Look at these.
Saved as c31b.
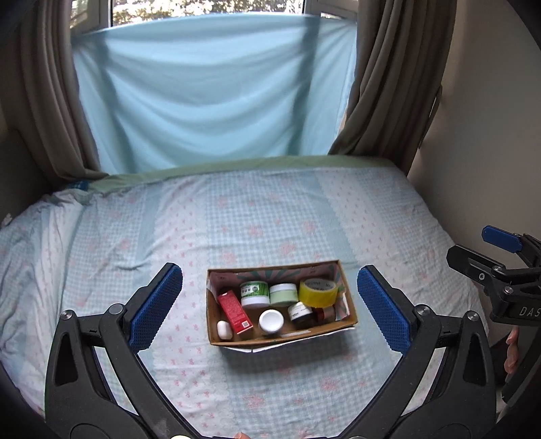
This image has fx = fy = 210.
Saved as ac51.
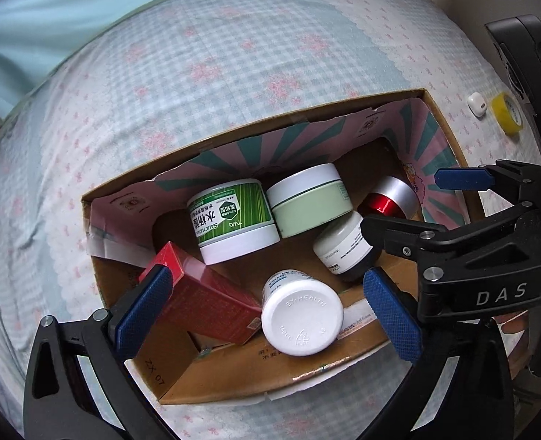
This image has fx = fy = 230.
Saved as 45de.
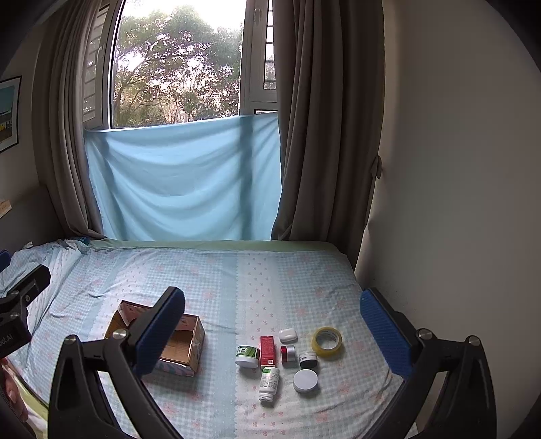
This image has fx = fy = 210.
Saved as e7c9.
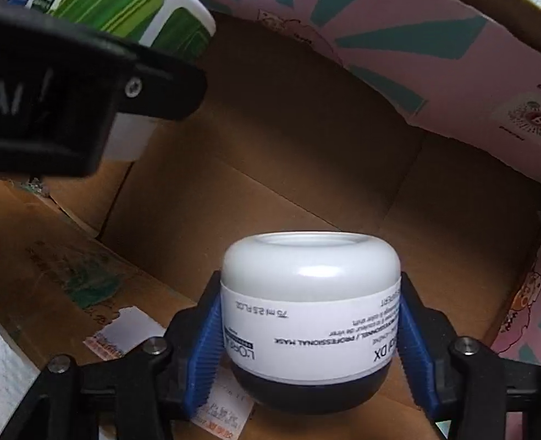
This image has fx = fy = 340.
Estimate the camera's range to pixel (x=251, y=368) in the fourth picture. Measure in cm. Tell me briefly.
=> About 9.0cm.
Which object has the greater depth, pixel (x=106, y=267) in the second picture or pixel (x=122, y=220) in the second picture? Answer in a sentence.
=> It's pixel (x=122, y=220) in the second picture.
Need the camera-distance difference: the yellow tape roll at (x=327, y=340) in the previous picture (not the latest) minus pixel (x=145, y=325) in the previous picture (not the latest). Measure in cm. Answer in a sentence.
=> Depth difference is 52.6cm.
